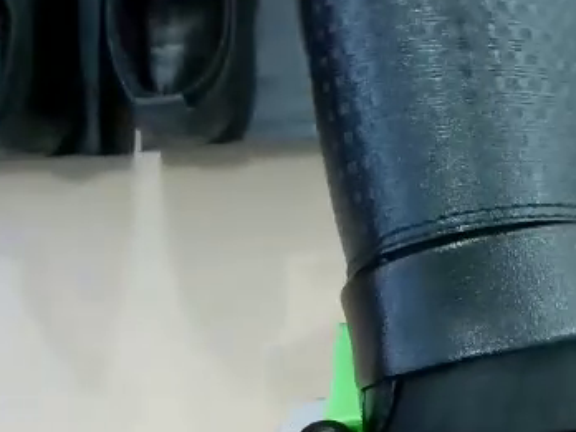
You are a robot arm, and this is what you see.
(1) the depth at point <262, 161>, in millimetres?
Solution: 440 mm.
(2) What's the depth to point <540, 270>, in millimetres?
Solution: 87 mm.
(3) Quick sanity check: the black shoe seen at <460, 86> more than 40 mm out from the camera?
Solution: Yes.
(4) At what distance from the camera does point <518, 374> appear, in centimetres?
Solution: 8.7 cm.
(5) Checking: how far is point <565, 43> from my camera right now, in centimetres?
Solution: 9.6 cm.
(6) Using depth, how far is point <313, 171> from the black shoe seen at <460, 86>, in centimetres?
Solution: 34.0 cm.
